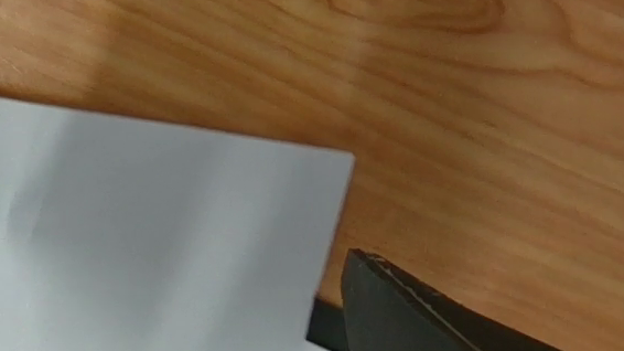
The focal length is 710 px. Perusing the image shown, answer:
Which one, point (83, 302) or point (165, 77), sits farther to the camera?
point (83, 302)

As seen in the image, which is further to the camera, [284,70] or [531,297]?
[531,297]

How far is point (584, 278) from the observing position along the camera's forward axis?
0.566ft

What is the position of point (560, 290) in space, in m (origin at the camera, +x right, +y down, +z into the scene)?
(0.054, 0.026, 0.174)

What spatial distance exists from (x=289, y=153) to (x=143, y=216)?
36 millimetres

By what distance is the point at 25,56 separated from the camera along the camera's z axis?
140 millimetres

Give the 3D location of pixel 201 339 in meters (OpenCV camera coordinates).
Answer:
(-0.027, 0.040, 0.172)

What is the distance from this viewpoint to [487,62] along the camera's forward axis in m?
0.15

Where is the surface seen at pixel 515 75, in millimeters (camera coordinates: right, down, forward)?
(39, -20, 151)

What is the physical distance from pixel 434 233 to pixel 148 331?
7.1 cm

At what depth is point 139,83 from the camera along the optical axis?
14.4cm

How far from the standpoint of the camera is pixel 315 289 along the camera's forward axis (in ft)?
0.55

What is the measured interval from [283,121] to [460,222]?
4.5 centimetres

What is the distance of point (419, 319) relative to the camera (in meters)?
0.11

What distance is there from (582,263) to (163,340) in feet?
0.32

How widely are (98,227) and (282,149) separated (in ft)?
0.15

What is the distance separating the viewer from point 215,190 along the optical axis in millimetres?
156

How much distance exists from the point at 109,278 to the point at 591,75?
11.1 centimetres

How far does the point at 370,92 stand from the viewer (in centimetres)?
15.0

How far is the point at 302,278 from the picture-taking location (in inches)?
6.58
